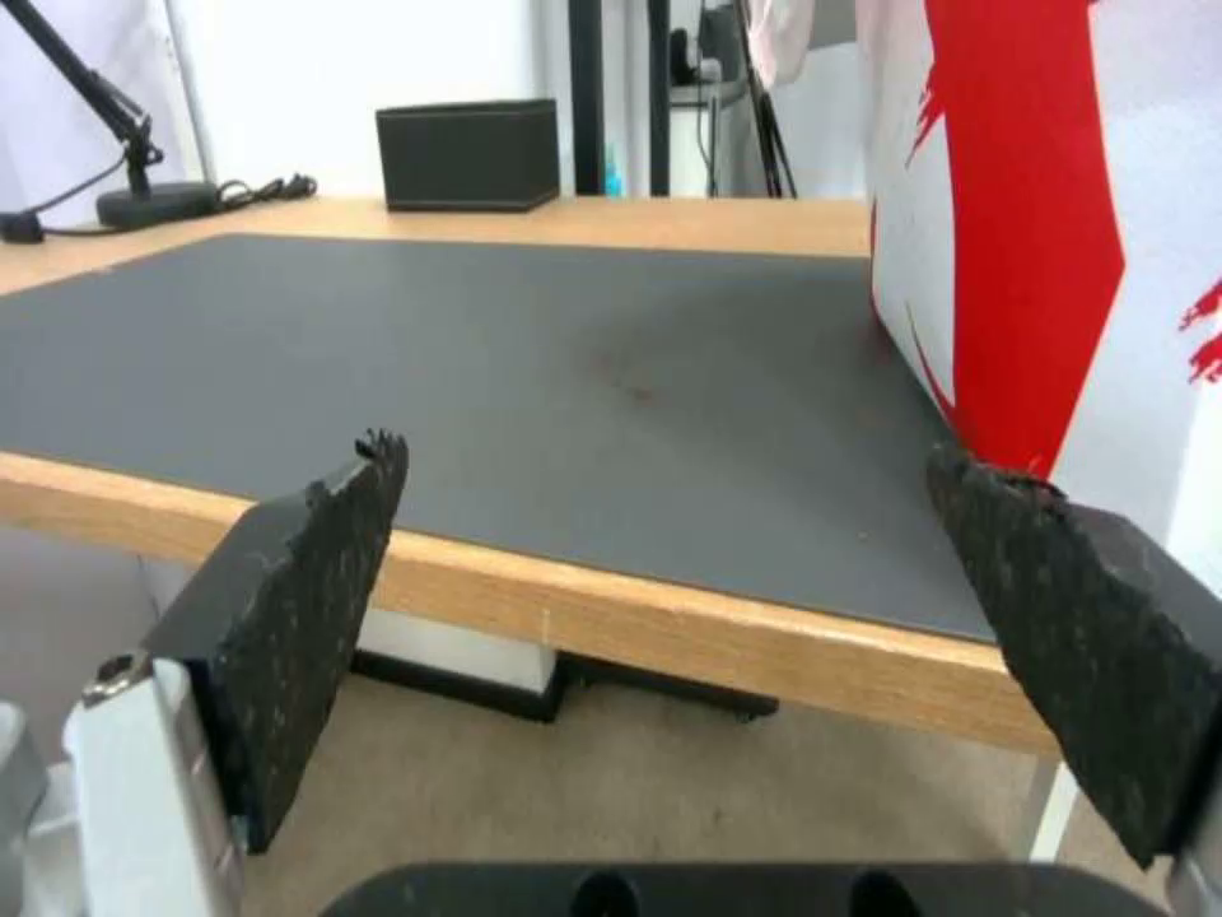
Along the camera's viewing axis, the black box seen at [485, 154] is 74.9 cm out.
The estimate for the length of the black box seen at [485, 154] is 22.2 cm.
